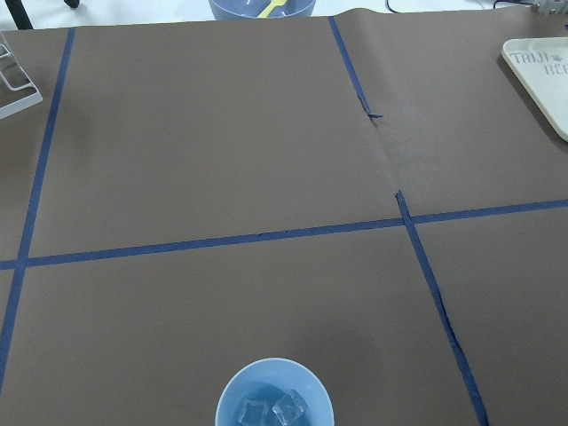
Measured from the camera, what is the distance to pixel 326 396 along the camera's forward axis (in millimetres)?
274

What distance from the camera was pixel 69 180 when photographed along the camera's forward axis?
1.524 ft

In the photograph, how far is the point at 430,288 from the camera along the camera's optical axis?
0.41 meters

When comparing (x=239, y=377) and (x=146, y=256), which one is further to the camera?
(x=146, y=256)

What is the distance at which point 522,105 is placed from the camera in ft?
1.88

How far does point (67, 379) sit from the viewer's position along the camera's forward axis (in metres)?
0.35

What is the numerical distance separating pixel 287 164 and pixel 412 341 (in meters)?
0.24

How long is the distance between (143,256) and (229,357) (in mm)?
136

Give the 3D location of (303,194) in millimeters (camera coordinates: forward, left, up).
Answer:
(470, -21, 23)

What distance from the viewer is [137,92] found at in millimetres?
548

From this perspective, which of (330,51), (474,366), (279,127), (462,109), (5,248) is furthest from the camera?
(330,51)

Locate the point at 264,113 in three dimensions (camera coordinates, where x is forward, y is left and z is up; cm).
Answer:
(53.9, 2.7, 13.3)

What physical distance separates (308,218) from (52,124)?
1.110ft

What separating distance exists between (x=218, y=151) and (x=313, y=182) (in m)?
0.12

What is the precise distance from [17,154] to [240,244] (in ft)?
0.95

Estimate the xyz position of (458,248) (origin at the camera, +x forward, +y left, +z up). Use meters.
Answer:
(0.439, -0.185, -0.036)

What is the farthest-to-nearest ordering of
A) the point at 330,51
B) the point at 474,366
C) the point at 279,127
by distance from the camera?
the point at 330,51, the point at 279,127, the point at 474,366

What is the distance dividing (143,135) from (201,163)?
8.6 centimetres

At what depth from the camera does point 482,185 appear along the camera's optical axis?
1.607ft

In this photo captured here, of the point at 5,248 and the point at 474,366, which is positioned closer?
the point at 474,366

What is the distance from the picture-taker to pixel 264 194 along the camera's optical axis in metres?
0.47

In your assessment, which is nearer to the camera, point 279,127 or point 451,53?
point 279,127

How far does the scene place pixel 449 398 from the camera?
357mm
